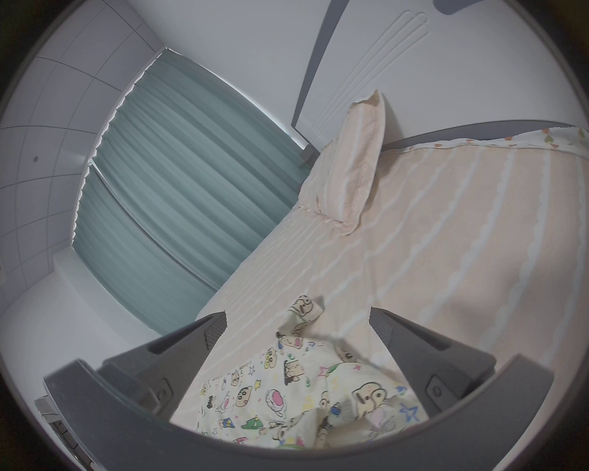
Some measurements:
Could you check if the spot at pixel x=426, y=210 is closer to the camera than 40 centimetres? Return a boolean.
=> True
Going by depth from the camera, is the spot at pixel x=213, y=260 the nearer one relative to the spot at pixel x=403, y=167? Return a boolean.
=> False
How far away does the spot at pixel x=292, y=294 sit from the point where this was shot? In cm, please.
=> Around 40.9 centimetres.
